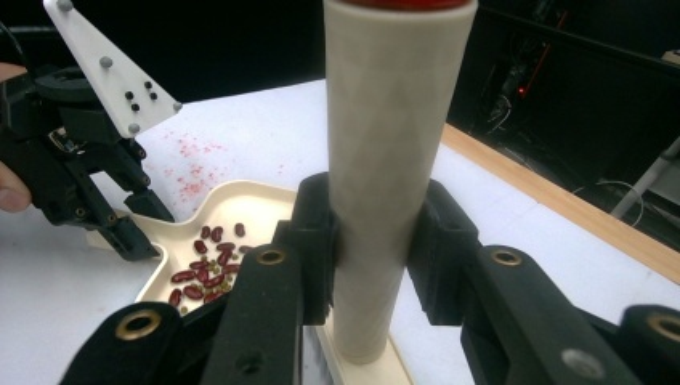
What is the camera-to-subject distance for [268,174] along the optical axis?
0.38 meters

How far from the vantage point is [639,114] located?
130.3cm

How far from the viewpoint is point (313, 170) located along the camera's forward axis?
1.304 ft

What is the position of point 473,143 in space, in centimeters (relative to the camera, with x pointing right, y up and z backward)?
(20.6, 7.6, -53.0)

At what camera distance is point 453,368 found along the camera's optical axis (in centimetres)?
23.9

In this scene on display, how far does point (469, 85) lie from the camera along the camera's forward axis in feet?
5.08

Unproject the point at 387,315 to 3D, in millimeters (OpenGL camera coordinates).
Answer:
(17, -41, -118)

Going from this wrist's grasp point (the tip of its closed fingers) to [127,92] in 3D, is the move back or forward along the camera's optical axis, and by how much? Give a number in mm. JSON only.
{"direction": "forward", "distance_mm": 82}

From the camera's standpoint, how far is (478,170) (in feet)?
1.47

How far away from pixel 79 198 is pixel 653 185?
1.72 m

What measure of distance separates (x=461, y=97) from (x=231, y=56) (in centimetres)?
101.8

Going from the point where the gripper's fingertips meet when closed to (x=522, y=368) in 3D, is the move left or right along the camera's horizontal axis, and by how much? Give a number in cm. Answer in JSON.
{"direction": "right", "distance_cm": 1.9}

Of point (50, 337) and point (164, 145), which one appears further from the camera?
point (164, 145)

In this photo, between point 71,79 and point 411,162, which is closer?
point 411,162

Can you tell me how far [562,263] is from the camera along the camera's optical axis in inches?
13.19

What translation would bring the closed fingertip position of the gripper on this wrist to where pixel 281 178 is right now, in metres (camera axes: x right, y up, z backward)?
(-0.071, 0.024, -0.264)

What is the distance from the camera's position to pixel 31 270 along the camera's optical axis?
253mm

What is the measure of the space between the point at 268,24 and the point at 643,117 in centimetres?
140.2

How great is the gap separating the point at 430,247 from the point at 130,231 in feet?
0.77

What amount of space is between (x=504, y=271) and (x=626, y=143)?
1.71 metres

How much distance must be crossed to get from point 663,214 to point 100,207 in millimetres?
1806

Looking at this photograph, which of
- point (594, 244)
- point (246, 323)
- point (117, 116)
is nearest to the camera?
point (246, 323)

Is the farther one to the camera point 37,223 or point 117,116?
point 37,223

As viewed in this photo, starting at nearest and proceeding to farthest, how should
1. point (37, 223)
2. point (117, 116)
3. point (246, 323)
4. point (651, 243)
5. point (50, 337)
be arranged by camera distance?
point (246, 323) → point (117, 116) → point (50, 337) → point (37, 223) → point (651, 243)

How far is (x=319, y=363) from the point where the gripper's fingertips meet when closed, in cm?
15.6

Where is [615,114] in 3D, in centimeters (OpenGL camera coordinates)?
(110.7, 31.6, -138.1)

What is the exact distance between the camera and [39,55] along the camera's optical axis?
0.21 metres
